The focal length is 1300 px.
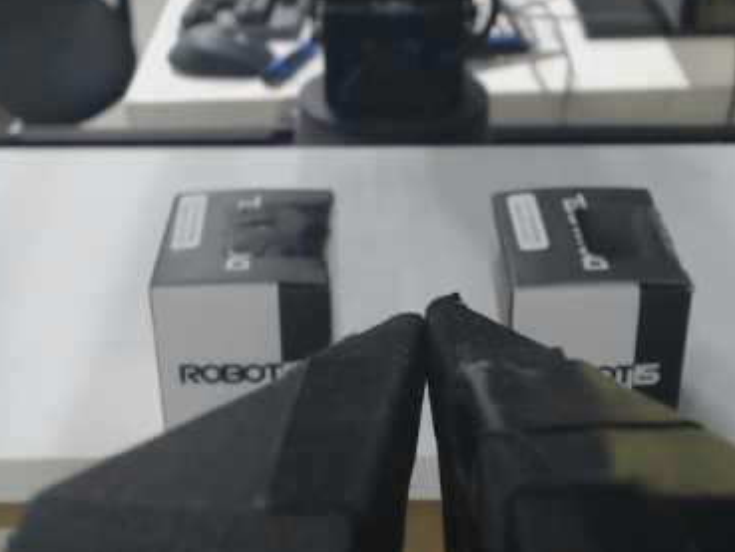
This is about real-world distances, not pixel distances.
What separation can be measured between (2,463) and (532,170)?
266mm

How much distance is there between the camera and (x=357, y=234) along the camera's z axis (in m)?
0.496

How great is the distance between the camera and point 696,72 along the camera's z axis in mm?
1149

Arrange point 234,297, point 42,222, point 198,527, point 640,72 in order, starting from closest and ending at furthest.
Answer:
point 198,527 < point 234,297 < point 42,222 < point 640,72

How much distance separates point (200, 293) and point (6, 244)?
0.551 feet

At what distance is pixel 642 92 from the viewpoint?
1.121 meters

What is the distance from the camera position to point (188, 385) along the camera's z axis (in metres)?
0.362

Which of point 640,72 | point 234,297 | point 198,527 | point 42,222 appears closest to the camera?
point 198,527

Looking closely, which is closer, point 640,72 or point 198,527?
point 198,527

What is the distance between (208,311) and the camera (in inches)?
13.84

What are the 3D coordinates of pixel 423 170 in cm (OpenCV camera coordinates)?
(2.4, -4.5, 54.8)

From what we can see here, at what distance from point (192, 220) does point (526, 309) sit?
10.3 centimetres

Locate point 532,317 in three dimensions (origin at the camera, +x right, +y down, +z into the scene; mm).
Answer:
(45, 11, 349)

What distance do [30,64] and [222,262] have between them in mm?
1333

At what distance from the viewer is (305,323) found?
35.3cm

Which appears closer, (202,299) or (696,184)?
(202,299)

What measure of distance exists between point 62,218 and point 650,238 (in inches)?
9.64

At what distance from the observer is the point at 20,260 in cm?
47.8

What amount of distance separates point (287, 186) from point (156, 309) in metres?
0.187

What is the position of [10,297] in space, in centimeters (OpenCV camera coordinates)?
(-12.4, 0.8, 45.1)

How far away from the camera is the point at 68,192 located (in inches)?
20.84

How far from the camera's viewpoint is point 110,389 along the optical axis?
40.0 cm

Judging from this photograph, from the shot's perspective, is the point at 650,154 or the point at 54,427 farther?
the point at 650,154
